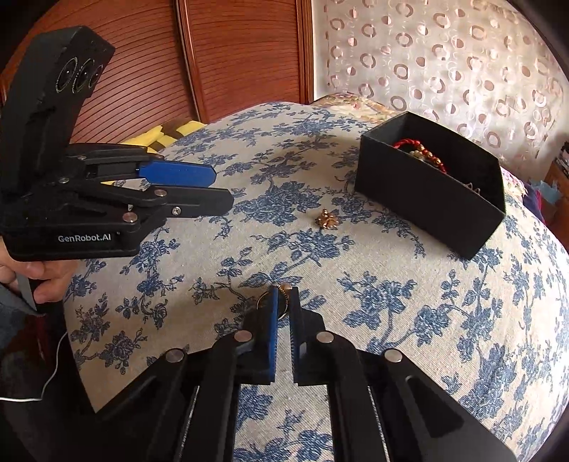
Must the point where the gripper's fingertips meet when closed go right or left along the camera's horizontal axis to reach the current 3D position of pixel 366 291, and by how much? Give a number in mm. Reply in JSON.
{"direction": "right", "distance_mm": 52}

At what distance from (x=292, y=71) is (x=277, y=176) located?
1.17 meters

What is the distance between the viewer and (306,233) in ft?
0.54

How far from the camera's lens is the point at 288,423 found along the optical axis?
0.09 m

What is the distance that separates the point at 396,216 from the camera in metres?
0.17

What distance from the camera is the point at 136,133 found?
61.0 cm

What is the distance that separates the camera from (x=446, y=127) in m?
1.31

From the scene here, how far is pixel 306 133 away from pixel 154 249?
0.24 meters

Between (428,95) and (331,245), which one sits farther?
(428,95)

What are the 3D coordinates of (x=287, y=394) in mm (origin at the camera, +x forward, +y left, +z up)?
(96, -2, -82)

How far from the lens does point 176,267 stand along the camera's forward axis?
0.15 meters

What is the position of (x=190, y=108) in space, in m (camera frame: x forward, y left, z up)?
(0.725, 0.383, 0.539)

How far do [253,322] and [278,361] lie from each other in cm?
4.0

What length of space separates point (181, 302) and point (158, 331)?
0.089 ft

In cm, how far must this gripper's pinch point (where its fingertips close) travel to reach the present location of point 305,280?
2.0

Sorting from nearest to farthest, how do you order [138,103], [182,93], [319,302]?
[319,302] < [138,103] < [182,93]

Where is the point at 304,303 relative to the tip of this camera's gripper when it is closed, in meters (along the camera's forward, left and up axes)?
(0.001, -0.012, -0.002)

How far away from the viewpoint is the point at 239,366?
6.6 cm

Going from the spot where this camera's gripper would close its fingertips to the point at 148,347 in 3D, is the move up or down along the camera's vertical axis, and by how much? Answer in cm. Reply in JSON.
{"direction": "down", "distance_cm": 3.5}

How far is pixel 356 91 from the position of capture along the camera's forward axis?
5.515ft

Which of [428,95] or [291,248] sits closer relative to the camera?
[291,248]

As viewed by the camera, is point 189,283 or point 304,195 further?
point 304,195

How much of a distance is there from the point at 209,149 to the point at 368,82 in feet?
6.69

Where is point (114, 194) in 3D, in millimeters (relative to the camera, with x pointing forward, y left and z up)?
(78, 79, 21)

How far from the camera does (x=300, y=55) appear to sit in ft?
3.05

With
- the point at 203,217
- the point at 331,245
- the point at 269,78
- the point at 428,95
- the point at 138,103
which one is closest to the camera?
the point at 331,245

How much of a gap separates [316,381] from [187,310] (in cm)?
10.0
